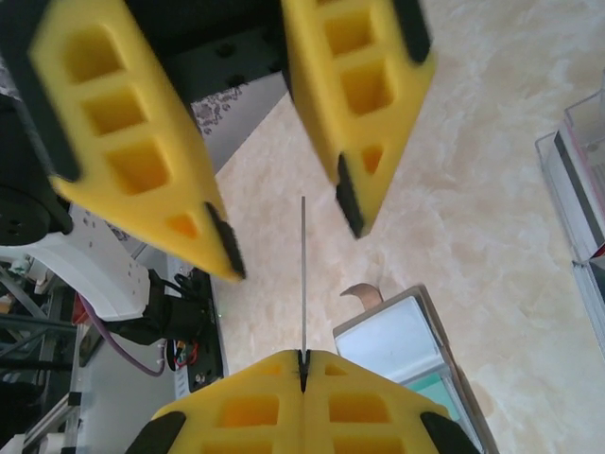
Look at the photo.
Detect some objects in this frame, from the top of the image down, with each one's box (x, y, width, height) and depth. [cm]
- clear plastic box: [564, 71, 41, 82]; 26.1 cm
- clear plastic box: [536, 132, 64, 129]; 26.2 cm
- clear plastic box: [573, 257, 32, 100]; 21.8 cm

